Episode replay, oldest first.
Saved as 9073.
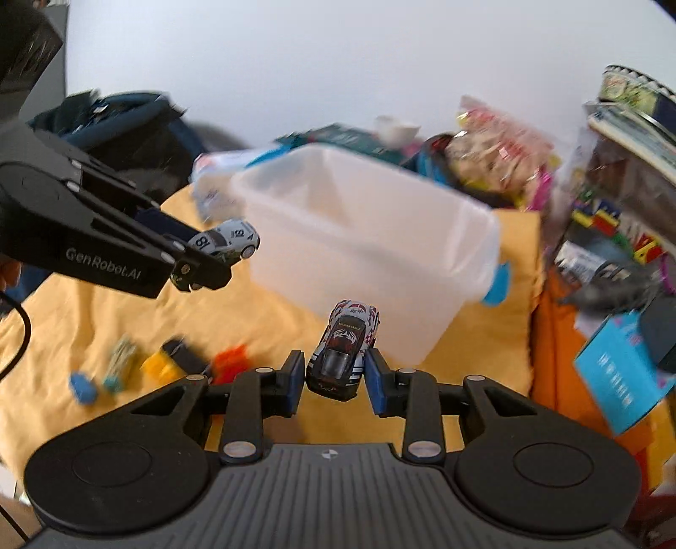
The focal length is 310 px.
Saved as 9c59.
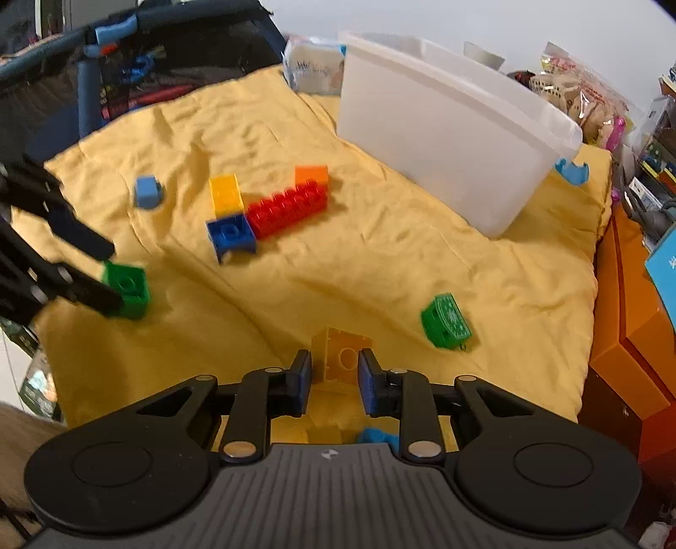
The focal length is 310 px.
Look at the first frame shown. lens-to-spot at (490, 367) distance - 335 mm.
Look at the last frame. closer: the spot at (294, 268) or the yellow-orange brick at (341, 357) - The yellow-orange brick at (341, 357).
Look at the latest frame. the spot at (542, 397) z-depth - 197 mm.
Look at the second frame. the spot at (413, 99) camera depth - 267 mm.
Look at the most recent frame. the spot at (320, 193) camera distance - 269 mm.
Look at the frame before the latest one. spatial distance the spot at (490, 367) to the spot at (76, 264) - 388 mm.
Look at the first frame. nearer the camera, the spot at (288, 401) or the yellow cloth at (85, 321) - The spot at (288, 401).
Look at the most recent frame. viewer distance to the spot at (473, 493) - 42 mm.
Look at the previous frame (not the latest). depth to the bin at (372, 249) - 253 mm.
